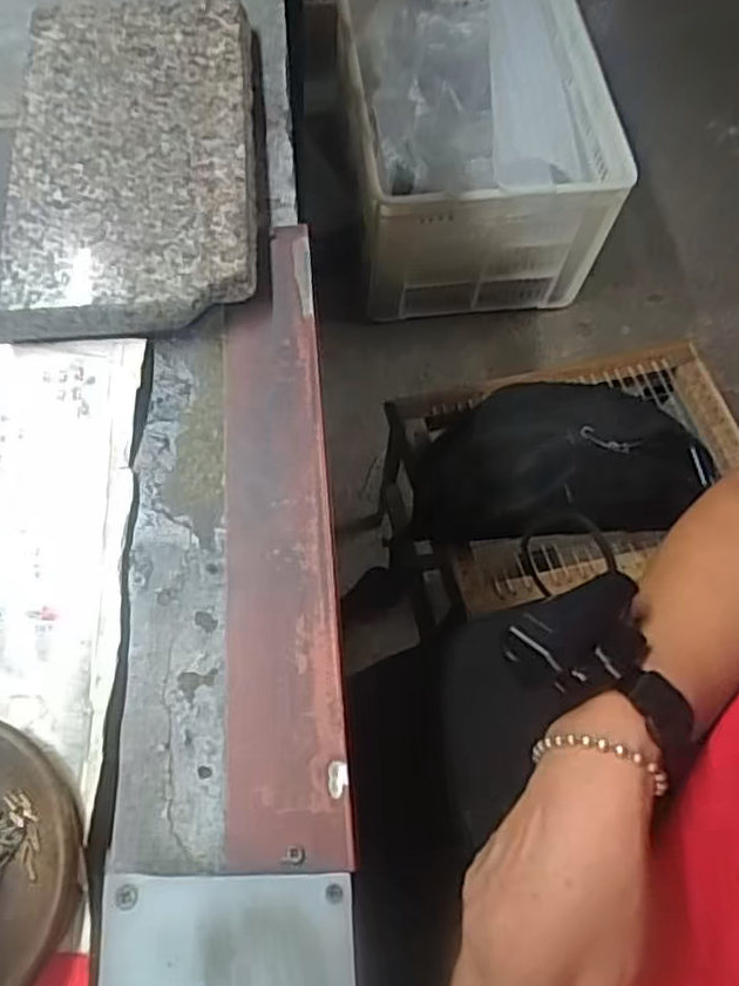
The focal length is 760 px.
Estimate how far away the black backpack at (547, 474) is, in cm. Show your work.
Endpoints: (413, 491), (719, 472)
Real size ≈ 29.3 cm
Size in the image = √((719 − 413)² + (491 − 472)²) = 307 px
Depth = focal length × real size / size in the image = 760 × 29.3 / 307 = 72.5 cm
